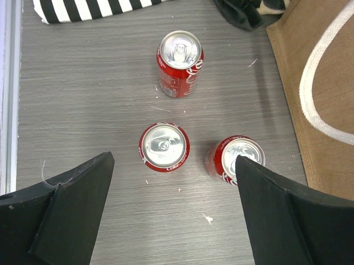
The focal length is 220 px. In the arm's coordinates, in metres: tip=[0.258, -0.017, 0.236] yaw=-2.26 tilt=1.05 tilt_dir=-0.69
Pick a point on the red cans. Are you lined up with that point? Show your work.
Red cans: at (165, 146)
Spot straight below the gripper: (173, 163)
Error right in the picture ≈ -0.011 m
Error up in the picture ≈ 0.020 m
Picture right, in the arm's axes = (cos(yaw), sin(yaw)) = (cos(-2.26), sin(-2.26)) = (-0.636, -0.772)
Picture up, in the arm's axes = (-sin(yaw), cos(yaw)) = (0.772, -0.636)
Move = error right × picture right + error up × picture up = -0.011 × (-0.636, -0.772) + 0.020 × (0.772, -0.636) = (0.022, -0.004) m
Target = tip + move = (0.258, -0.017) + (0.022, -0.004) = (0.280, -0.021) m
Distance to move = √(0.022² + (-0.004)²) = 0.022 m
Lined up (within 0.02 m)? 0.022 ≥ 0.02, so no
